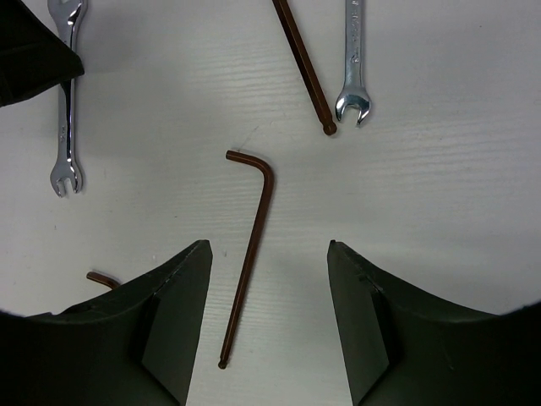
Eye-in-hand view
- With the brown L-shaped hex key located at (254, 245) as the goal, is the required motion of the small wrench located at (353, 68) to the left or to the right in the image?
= left
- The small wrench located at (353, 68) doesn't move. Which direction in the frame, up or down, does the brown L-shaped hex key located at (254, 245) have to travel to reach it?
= up
